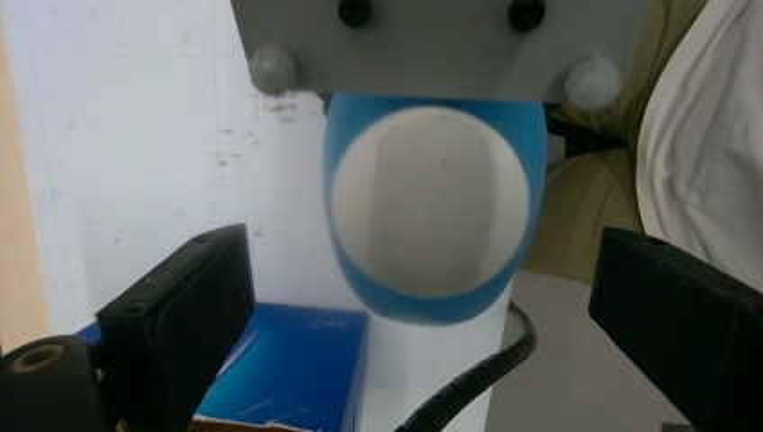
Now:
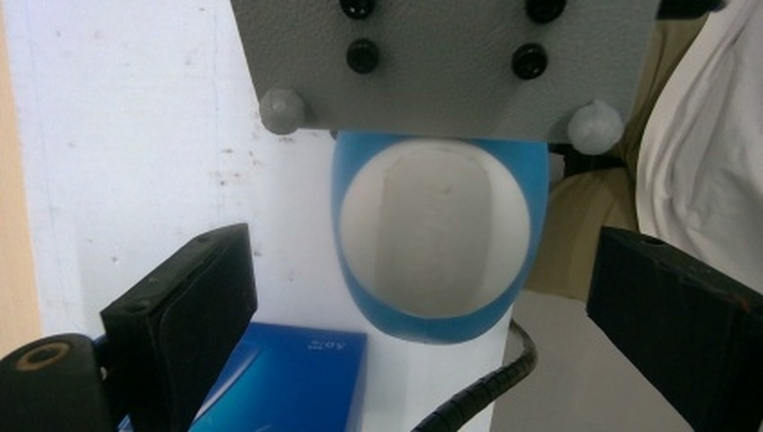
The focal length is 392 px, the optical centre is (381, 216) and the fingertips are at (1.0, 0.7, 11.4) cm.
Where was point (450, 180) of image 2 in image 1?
[447, 150]
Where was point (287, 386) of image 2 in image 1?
[288, 363]
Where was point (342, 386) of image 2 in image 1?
[343, 363]
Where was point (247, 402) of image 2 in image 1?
[249, 378]
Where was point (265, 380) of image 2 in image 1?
[266, 359]
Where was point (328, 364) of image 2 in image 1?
[329, 342]
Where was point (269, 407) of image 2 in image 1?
[271, 383]
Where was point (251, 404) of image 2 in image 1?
[253, 380]
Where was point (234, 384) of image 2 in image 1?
[238, 360]
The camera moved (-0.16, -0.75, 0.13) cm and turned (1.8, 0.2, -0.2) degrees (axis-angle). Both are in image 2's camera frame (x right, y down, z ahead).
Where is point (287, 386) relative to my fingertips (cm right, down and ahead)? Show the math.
Match in image 1: (288, 363)
Lens distortion: small
With the camera's turn undone = (288, 363) rotated by (-1.8, -0.2, 0.2) degrees = (285, 377)
Shift in y = 377 - 386 = -9 px, too small to triangulate
Estimated depth ≈ 31.4 cm
Right of the camera = (x - centre x) * depth / focal length = (287 - 381) * 31.4 / 392 = -7.5 cm
Down from the camera = (y - centre y) * depth / focal length = (386 - 216) * 31.4 / 392 = 13.6 cm
Offset = (right, down, depth) - fingertips = (-7.5, 13.6, 31.4) - (1.0, 0.7, 11.4) = (-8.5, 12.9, 20.0) cm
Would closing now pinch that exact spot? no
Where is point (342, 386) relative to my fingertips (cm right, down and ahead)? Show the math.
Match in image 1: (343, 363)
Lens distortion: small
With the camera's turn undone = (343, 363) rotated by (-1.8, -0.2, 0.2) degrees = (341, 377)
Shift in y = 377 - 386 = -9 px, too small to triangulate
Estimated depth ≈ 31.9 cm
Right of the camera = (x - centre x) * depth / focal length = (342 - 381) * 31.9 / 392 = -3.2 cm
Down from the camera = (y - centre y) * depth / focal length = (386 - 216) * 31.9 / 392 = 13.8 cm
Offset = (right, down, depth) - fingertips = (-3.2, 13.8, 31.9) - (1.0, 0.7, 11.4) = (-4.2, 13.1, 20.5) cm
Would closing now pinch that exact spot? no
